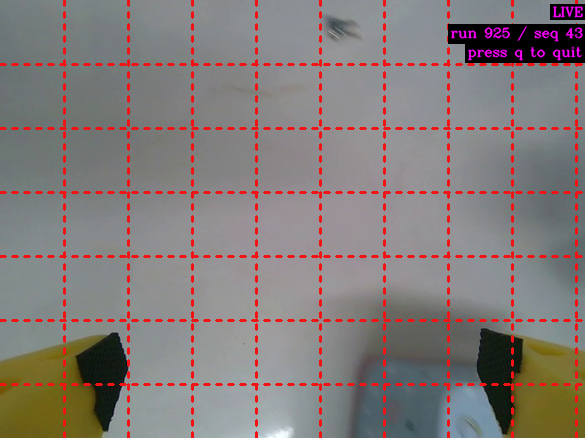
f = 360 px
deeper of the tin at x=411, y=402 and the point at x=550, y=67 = The point at x=550, y=67
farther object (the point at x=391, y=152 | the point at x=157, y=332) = The point at x=391, y=152
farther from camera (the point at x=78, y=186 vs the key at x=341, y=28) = The key at x=341, y=28
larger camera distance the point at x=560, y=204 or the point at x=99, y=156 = The point at x=560, y=204
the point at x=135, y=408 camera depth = 18.7 cm
